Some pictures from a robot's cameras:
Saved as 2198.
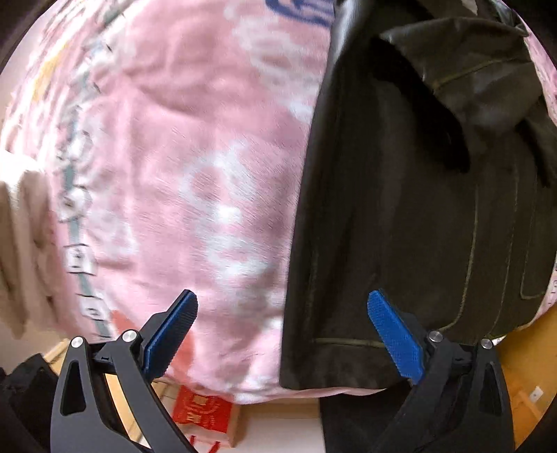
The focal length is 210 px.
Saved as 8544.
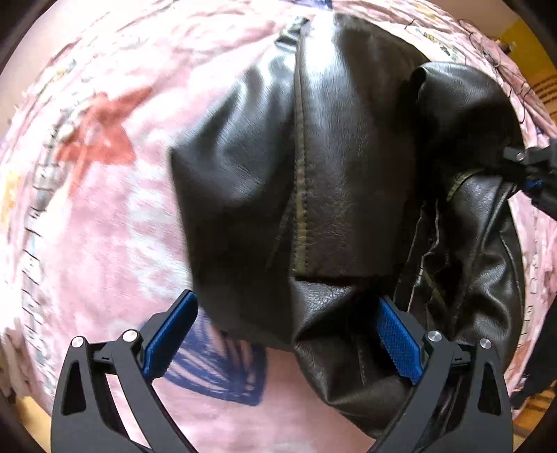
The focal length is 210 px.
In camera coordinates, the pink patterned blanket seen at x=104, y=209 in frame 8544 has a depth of 15.9 cm.
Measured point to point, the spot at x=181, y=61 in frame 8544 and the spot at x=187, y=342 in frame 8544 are 32.0 cm apart.
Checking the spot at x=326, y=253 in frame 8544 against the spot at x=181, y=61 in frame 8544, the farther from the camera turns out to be the spot at x=181, y=61 in frame 8544.
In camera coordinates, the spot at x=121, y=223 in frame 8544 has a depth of 16.0 cm.
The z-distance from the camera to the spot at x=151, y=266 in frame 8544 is 16.0 cm.
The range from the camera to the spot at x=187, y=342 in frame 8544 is 15.5 cm.
